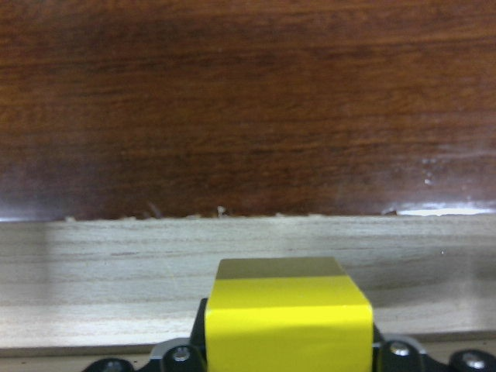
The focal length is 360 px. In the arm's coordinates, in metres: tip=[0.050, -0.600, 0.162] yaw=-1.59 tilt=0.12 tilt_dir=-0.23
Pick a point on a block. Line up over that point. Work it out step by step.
Block: at (287, 318)
Going straight down, the gripper lands at: (277, 316)
Error right in the image ≈ -0.001 m
Error up in the image ≈ 0.017 m
Image right, in the arm's axes = (cos(yaw), sin(yaw)) = (cos(-1.59), sin(-1.59)) = (-0.019, -1.000)
Image up, in the arm's axes = (-sin(yaw), cos(yaw)) = (1.000, -0.019)
Move = error right · image right + error up · image up = -0.001 · (-0.019, -1.000) + 0.017 · (1.000, -0.019) = (0.017, 0.001) m
Goal = tip + move = (0.050, -0.600) + (0.017, 0.001) = (0.067, -0.599) m
Length of the move = √(0.017² + 0.001²) = 0.017 m
Already lined up (within 0.02 m)? 0.017 < 0.02, so yes
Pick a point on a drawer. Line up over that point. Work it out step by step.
Drawer: at (117, 279)
Going straight down, the gripper lands at: (277, 316)
Error right in the image ≈ -0.087 m
Error up in the image ≈ 0.007 m
Image right, in the arm's axes = (cos(yaw), sin(yaw)) = (cos(-1.59), sin(-1.59)) = (-0.019, -1.000)
Image up, in the arm's axes = (-sin(yaw), cos(yaw)) = (1.000, -0.019)
Move = error right · image right + error up · image up = -0.087 · (-0.019, -1.000) + 0.007 · (1.000, -0.019) = (0.009, 0.087) m
Goal = tip + move = (0.050, -0.600) + (0.009, 0.087) = (0.059, -0.513) m
Length of the move = √(0.009² + 0.087²) = 0.087 m
Already lined up (within 0.02 m)? 0.087 ≥ 0.02, so no
